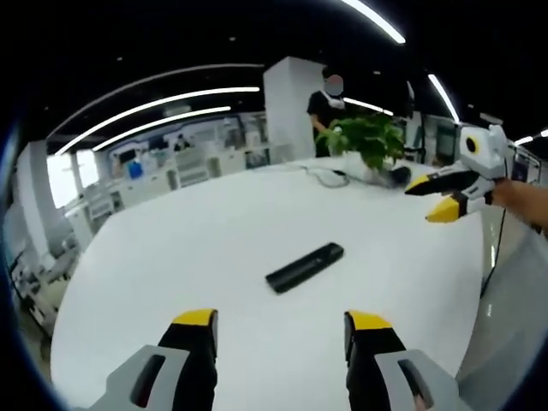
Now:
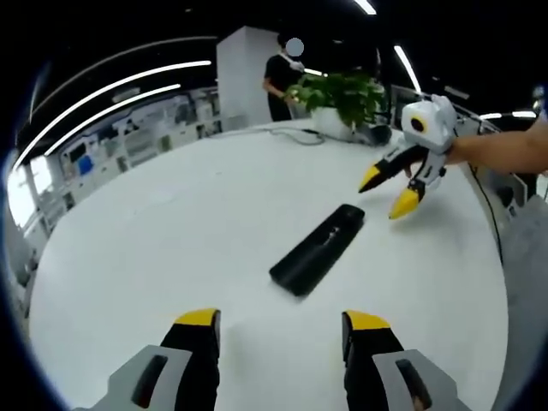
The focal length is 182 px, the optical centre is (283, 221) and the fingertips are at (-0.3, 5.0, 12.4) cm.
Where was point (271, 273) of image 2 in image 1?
[266, 279]
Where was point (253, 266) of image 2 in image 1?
[254, 276]
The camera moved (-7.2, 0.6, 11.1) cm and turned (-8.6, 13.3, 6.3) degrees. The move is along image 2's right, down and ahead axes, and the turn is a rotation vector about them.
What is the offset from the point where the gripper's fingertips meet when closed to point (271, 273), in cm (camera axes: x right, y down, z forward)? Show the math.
Match in image 1: (266, 279)
Lens distortion: small
Corrected for the turn = (266, 279) rotated by (8.6, -13.3, -6.3) degrees = (228, 256)
Shift in x = 228 − 271 = -43 px
Pixels from centre = 228 − 283 = -55 px
Depth = (focal length × move right − pixels from centre × move ahead) ÷ shift = (182 × (-7.2) − (-55) × 11.1) ÷ (-43) = (-1310.4 − (-610.5)) ÷ (-43) = -699.9 ÷ (-43) = 16.3 cm
Right of the camera ≈ -1.2 cm
Down from the camera ≈ 4.8 cm
From the fingertips = (right, down, depth) − fingertips = (-1.2, 4.8, 16.3) − (-0.3, 5.0, 12.4) = (-0.9, -0.2, 3.9) cm
Between the fingers? no
